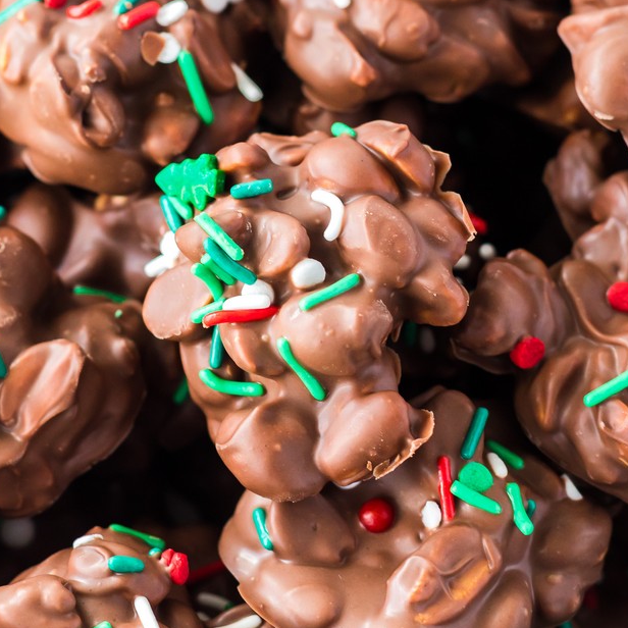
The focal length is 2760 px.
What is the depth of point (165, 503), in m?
0.372
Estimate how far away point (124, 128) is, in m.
0.350
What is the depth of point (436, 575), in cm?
32.3
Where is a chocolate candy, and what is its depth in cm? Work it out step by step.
Position in the image: (422, 567)
Opposite edges: (242, 595), (609, 537)
Size in the image = √((609 − 242)² + (595 − 537)²) = 372 px
True size ≈ 4.4 cm
Distance = focal length × true size ÷ size in the image = 2760 × 4.4 ÷ 372 = 32.6 cm
